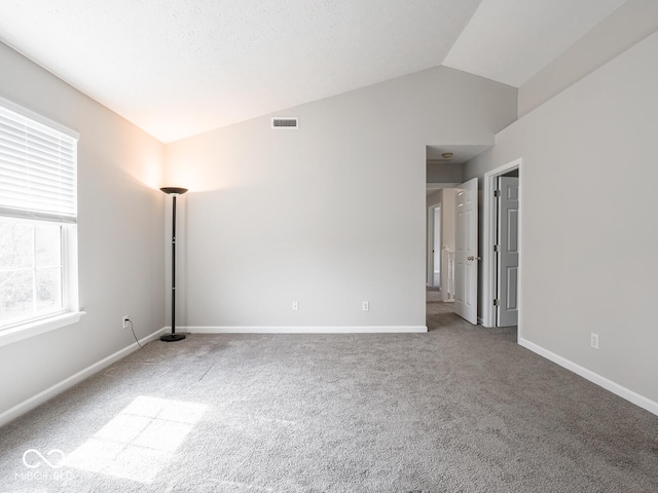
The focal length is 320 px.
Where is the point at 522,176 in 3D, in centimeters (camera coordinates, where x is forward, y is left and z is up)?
(355, -214, 78)

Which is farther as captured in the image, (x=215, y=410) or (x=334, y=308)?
(x=334, y=308)

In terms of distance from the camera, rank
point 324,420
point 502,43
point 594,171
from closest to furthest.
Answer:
point 324,420 → point 594,171 → point 502,43

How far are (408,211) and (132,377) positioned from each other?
11.1 feet

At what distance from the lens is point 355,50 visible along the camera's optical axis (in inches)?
127

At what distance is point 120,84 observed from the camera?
2.78 metres

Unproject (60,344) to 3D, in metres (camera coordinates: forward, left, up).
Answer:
(2.49, 2.08, -0.76)

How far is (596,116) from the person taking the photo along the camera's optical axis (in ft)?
8.61

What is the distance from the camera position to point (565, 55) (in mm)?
3316

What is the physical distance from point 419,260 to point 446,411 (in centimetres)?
214

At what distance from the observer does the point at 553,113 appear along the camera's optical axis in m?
3.09

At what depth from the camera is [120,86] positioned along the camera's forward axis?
110 inches

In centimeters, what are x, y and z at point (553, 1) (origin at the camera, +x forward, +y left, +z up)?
(276, -193, 210)

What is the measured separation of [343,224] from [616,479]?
315 cm

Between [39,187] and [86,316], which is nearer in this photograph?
[39,187]

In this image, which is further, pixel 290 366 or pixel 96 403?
pixel 290 366

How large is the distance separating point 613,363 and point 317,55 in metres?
3.65

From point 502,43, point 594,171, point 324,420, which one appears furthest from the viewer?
point 502,43

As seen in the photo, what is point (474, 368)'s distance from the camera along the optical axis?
2.95 m

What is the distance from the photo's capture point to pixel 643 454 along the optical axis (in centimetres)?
172

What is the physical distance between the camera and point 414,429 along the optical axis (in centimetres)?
196

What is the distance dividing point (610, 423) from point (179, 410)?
2.79 metres

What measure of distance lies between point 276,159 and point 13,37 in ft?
8.07
